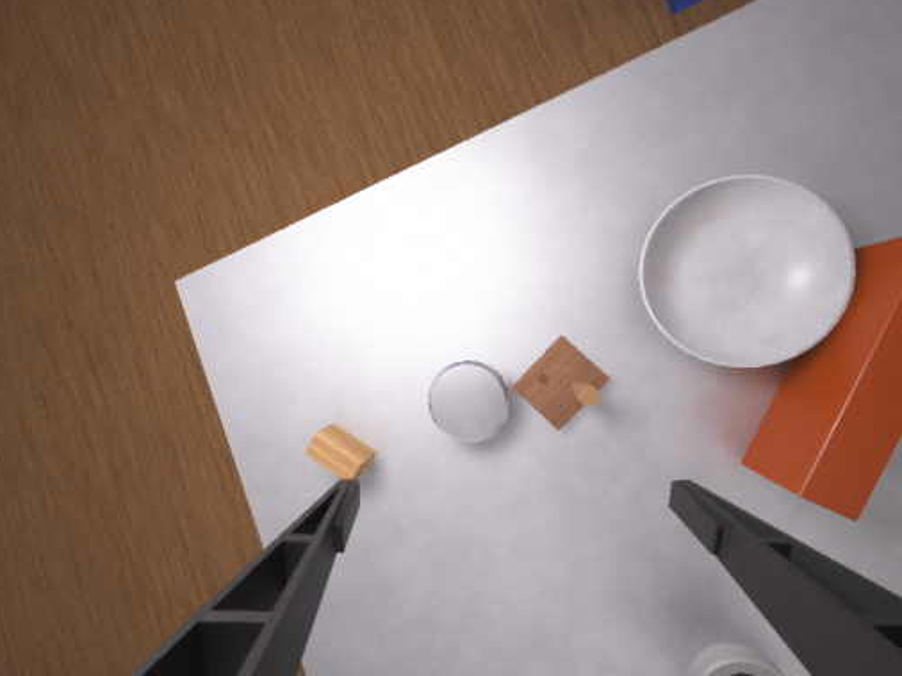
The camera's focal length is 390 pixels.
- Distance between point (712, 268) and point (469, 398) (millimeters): 275
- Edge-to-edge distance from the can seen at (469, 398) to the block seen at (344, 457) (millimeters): 86
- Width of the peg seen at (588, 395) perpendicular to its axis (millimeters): 18
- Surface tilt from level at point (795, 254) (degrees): 40
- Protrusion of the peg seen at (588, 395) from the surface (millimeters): 52
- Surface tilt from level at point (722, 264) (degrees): 0
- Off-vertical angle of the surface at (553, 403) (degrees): 90
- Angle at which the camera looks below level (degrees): 81
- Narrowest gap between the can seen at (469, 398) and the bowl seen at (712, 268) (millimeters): 151
